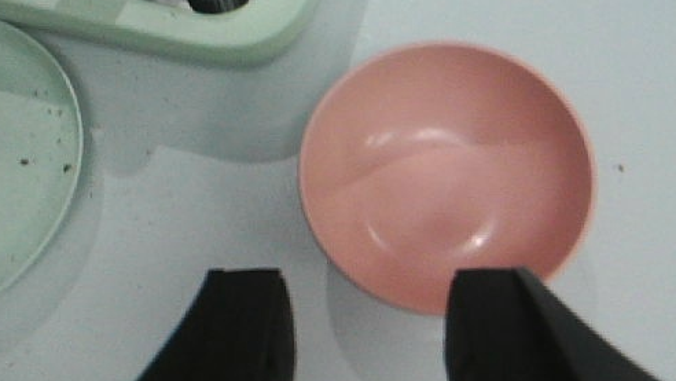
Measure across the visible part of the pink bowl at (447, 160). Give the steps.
Real size ≈ 13.3 cm
Edge pixels: (308, 218), (580, 126)
Size in the image = √((580 - 308)² + (218 - 126)²) = 287 px
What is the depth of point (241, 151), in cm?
37.5
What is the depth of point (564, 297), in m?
0.340
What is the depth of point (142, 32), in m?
0.339
